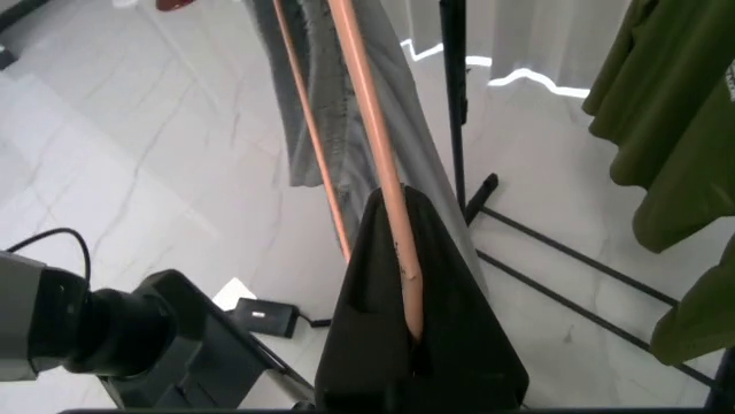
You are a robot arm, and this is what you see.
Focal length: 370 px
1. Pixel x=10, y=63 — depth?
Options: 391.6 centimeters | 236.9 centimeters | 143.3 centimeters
236.9 centimeters
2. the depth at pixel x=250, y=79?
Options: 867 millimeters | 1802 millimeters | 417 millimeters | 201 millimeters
1802 millimeters
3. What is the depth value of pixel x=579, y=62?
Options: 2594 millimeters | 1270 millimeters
1270 millimeters
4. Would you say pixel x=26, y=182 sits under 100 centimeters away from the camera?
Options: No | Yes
No
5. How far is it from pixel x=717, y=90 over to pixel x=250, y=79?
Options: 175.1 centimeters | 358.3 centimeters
175.1 centimeters
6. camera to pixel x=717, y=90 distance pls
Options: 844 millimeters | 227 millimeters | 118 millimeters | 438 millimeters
438 millimeters
